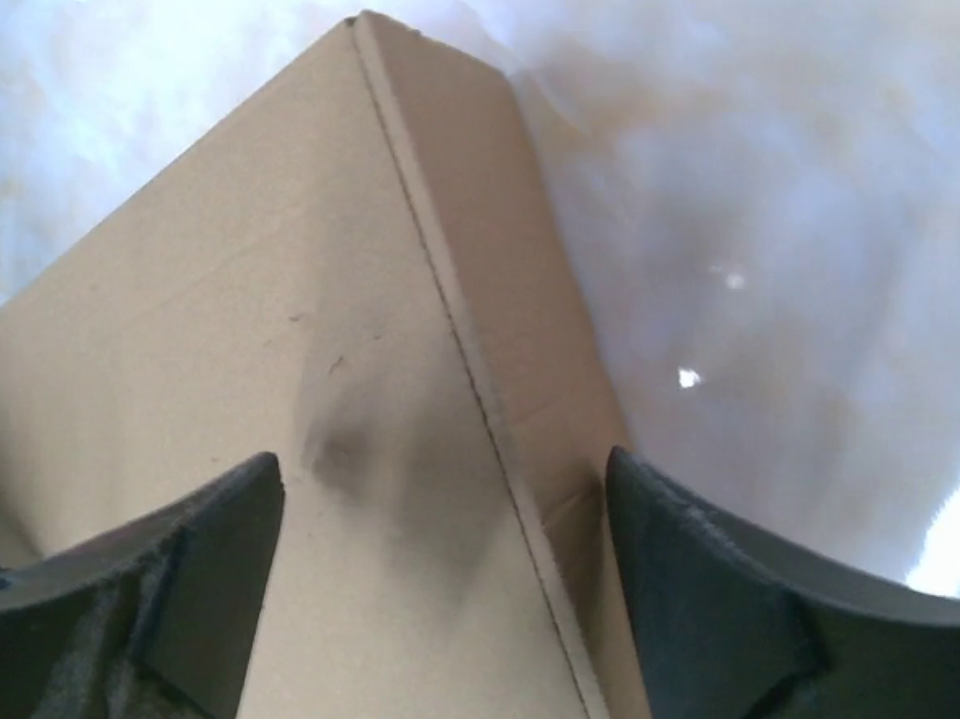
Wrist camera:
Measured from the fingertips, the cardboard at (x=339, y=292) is 4.6 cm away.
